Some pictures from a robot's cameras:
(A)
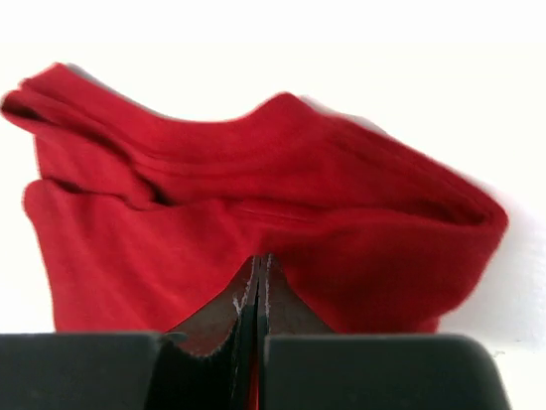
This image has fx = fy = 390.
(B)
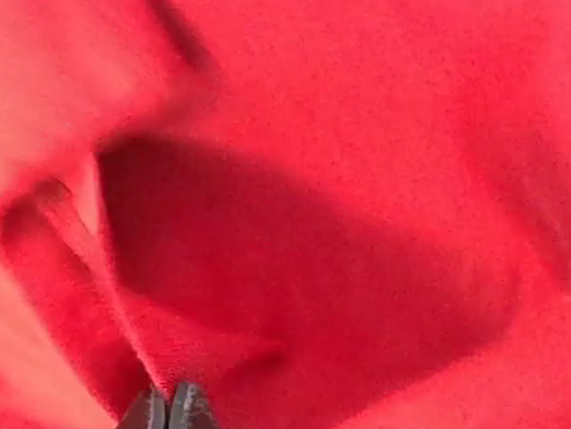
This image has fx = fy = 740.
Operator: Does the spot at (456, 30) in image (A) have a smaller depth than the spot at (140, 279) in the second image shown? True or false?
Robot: true
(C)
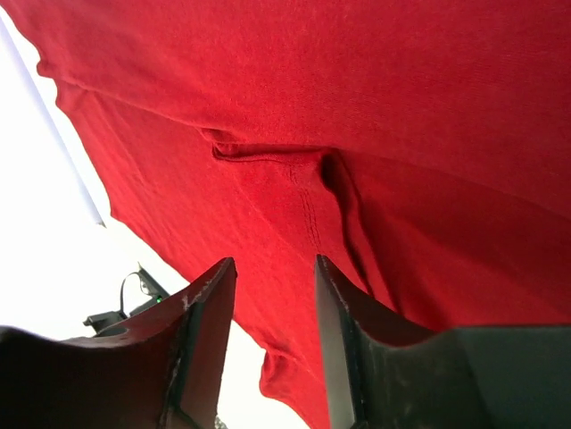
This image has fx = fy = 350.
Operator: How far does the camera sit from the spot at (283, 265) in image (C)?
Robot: about 25.4 centimeters
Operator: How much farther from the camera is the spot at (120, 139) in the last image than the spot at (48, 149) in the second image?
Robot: 16.6 centimeters
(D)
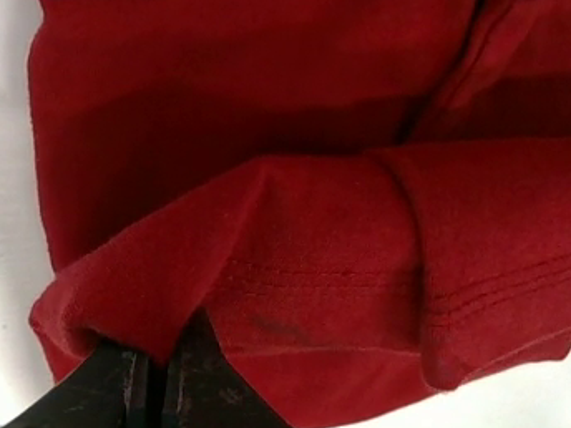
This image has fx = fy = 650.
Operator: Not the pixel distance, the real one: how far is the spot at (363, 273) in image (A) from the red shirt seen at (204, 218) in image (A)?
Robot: about 7.7 centimeters
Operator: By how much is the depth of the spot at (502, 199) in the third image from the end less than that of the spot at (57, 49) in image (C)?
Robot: 18.3 centimeters
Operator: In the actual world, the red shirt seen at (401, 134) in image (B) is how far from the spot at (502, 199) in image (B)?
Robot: about 2.9 centimeters
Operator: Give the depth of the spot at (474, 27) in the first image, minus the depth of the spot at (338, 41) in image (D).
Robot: -4.8 centimeters
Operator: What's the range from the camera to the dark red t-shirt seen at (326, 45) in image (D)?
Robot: about 16.2 centimeters
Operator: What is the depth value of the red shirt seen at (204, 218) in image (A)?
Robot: about 18.0 centimeters
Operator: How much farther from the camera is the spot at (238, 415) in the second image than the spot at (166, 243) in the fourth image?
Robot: 11.0 centimeters
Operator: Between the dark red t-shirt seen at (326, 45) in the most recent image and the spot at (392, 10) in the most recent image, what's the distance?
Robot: about 1.7 centimeters
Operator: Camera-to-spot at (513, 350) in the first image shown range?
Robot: about 12.9 centimeters
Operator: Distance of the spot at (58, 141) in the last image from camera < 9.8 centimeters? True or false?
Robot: false
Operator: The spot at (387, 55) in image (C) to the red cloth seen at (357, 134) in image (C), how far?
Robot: about 3.4 centimeters
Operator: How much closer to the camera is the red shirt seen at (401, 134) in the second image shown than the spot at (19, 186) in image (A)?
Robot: 10.7 centimeters
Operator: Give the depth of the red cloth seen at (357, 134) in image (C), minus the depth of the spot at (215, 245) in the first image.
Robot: -3.2 centimeters
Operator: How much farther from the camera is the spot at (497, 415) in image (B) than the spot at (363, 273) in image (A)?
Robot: 6.6 centimeters
